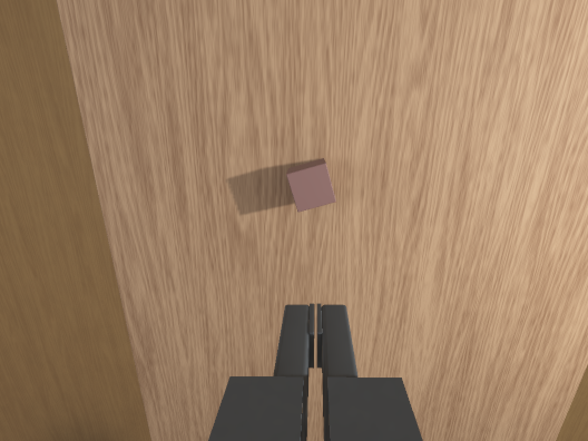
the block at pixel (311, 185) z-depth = 34 centimetres
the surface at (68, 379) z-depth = 167 centimetres
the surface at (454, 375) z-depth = 47 centimetres
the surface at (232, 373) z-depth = 48 centimetres
